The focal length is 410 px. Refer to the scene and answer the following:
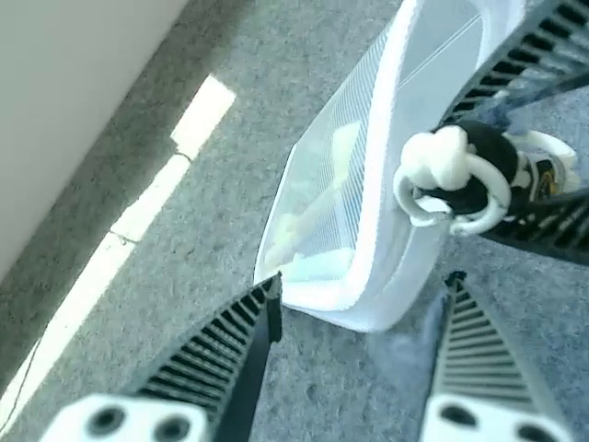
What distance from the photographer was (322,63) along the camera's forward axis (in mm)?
373

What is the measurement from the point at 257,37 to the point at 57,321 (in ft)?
1.10

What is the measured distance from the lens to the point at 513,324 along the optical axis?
0.24 m

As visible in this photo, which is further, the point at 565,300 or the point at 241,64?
the point at 241,64

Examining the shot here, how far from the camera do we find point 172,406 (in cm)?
7.7

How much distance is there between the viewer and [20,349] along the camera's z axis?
395 mm

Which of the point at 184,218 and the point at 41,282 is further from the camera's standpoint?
the point at 41,282

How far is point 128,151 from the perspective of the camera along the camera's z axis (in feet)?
1.45

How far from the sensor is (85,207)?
0.43m

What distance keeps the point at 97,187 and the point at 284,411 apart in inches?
12.07

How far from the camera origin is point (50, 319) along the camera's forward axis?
0.40 m

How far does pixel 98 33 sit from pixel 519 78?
45.8 centimetres

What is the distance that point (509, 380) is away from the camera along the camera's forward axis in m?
0.07

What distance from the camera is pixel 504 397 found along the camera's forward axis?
6.8cm

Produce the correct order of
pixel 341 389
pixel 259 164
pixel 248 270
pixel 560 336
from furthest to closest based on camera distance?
pixel 259 164
pixel 248 270
pixel 341 389
pixel 560 336

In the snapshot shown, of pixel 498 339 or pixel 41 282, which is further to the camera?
pixel 41 282

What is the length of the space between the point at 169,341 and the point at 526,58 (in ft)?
1.02

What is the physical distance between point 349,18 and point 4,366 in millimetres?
460

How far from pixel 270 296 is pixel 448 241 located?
0.600ft

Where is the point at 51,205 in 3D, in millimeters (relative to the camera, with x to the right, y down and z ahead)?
(-269, -17, 463)

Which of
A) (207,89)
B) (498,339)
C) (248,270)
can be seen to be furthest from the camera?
(207,89)

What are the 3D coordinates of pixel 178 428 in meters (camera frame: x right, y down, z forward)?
(-0.021, 0.037, 0.074)

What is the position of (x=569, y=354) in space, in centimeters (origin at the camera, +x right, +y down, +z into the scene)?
(14.7, 7.1, 22.2)
